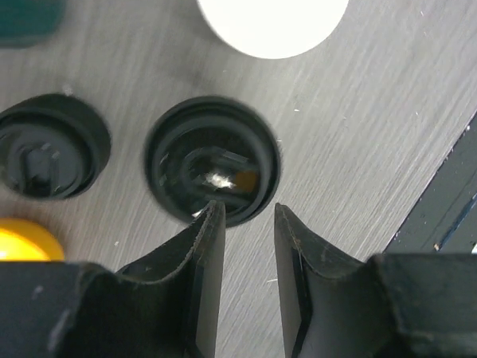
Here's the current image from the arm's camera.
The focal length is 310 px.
Please say distance from gripper finger tip until the spare lids at <49, 147>. A rough figure will do.
Answer: 8 inches.
